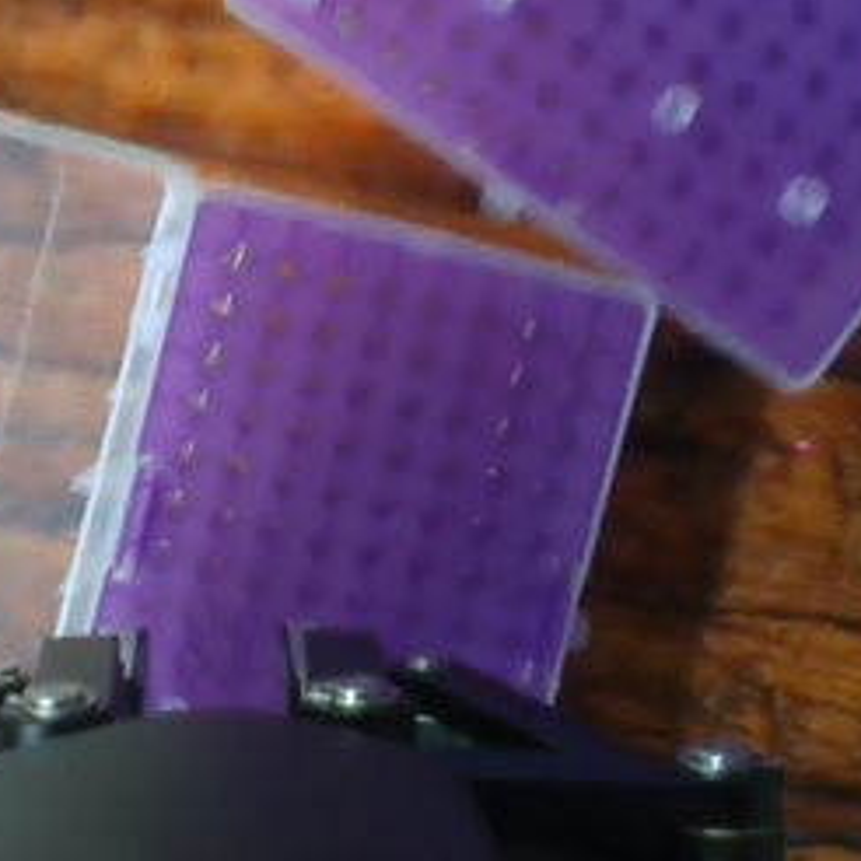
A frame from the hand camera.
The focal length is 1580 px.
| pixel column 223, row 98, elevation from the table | 0.0 inches |
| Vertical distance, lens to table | 12.3 inches |
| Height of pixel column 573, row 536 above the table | 1.7 inches |
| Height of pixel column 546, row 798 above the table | 7.6 inches |
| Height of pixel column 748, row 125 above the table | 1.7 inches |
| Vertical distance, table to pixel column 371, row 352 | 1.7 inches |
